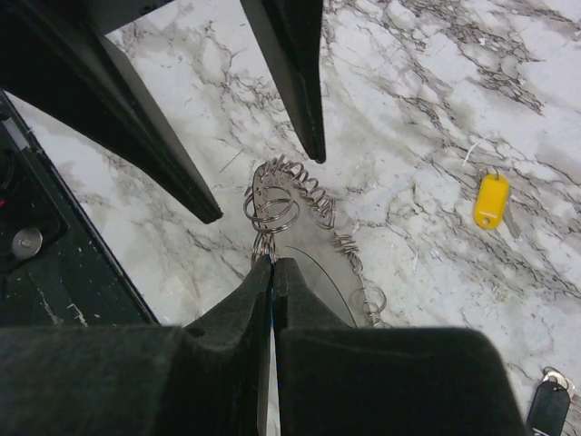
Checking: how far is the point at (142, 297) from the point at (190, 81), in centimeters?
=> ~21.8 cm
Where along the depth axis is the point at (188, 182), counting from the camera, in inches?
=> About 4.7 in from the camera.
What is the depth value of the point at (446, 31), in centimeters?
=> Somewhere near 35.0 cm.
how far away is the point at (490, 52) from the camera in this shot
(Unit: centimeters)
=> Roughly 33.9 cm.
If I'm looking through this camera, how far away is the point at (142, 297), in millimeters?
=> I'd say 312 mm.
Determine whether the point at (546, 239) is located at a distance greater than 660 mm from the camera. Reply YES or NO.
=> NO.
